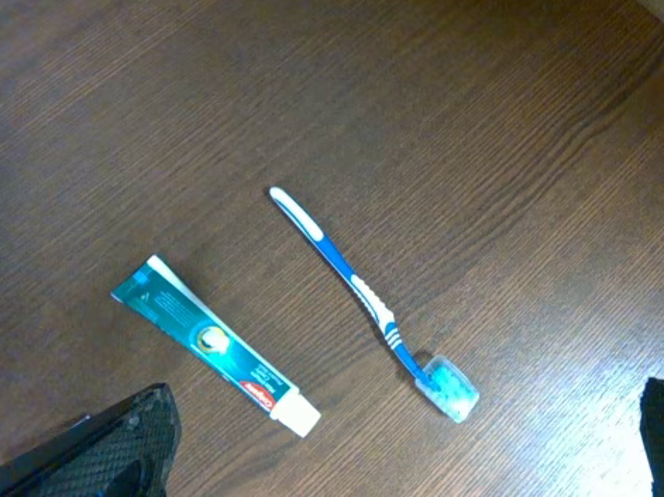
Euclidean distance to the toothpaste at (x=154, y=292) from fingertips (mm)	236
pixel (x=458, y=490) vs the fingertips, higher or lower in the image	lower
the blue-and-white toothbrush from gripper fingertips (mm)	187
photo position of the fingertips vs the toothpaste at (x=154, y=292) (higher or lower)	lower
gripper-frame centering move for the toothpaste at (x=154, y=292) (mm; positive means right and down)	[-149, 73]
